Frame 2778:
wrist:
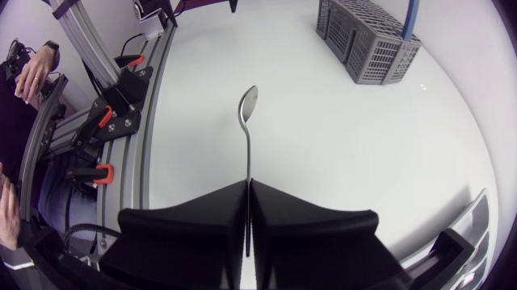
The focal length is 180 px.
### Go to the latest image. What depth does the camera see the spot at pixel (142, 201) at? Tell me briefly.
Approximately 21.4 cm.

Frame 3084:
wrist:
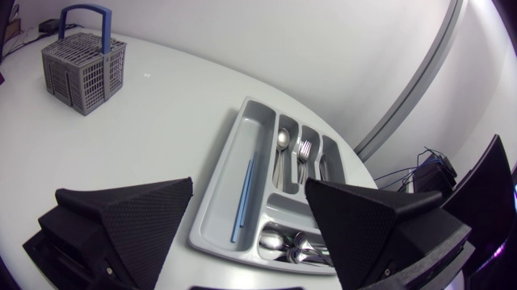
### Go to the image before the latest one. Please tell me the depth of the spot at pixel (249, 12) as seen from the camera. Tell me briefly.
Close to 49.0 cm.

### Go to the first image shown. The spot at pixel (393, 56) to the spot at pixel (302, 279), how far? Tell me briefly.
Straight line: 36.0 cm.

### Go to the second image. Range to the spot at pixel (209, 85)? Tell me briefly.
Its depth is about 52.8 cm.

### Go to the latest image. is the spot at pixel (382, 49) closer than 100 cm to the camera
Yep.

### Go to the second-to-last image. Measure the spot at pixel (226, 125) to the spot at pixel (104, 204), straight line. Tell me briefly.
About 22.8 cm apart.

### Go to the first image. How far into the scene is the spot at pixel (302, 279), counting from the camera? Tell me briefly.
2.8 cm, roughly.

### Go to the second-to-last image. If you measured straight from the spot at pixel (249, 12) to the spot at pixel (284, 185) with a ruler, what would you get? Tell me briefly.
Best guess: 53.0 cm.

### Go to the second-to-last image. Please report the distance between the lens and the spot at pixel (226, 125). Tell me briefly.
Around 27.8 cm.

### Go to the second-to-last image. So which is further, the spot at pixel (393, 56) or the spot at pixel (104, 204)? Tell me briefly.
I think the spot at pixel (393, 56).

